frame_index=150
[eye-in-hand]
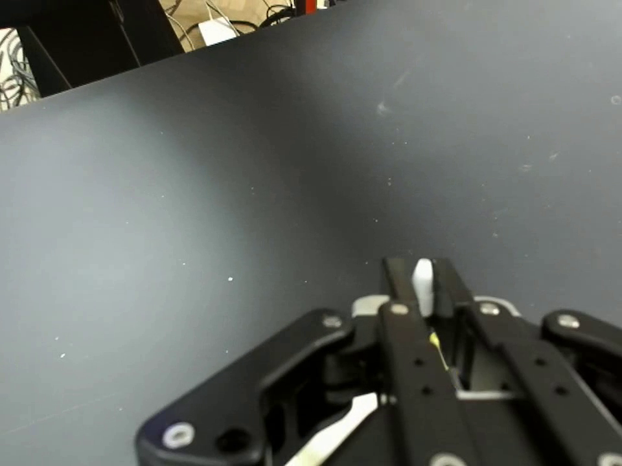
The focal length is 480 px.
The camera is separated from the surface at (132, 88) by 0.408 m.
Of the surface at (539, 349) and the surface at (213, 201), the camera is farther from the surface at (213, 201).
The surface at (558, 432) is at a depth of 0.075 m.
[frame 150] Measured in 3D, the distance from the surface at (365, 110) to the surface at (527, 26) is 0.185 m.
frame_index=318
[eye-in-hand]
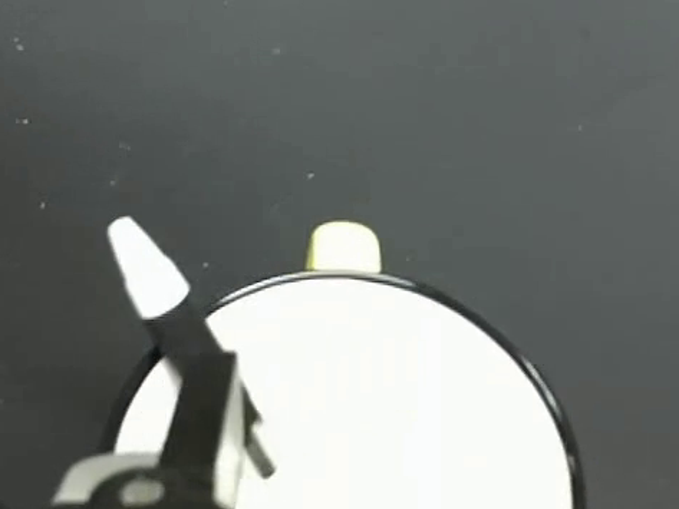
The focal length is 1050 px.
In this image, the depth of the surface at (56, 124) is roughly 0.356 m.
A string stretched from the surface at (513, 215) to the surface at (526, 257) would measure 0.017 m.
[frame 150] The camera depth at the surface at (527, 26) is 0.440 m.
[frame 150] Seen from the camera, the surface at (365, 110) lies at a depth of 0.403 m.
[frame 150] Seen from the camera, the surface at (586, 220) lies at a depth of 0.367 m.
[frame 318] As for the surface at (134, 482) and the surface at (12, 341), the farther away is the surface at (12, 341).
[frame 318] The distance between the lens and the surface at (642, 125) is 0.380 m.
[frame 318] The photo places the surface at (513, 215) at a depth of 0.353 m.
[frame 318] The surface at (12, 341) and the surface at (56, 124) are 0.084 m apart.
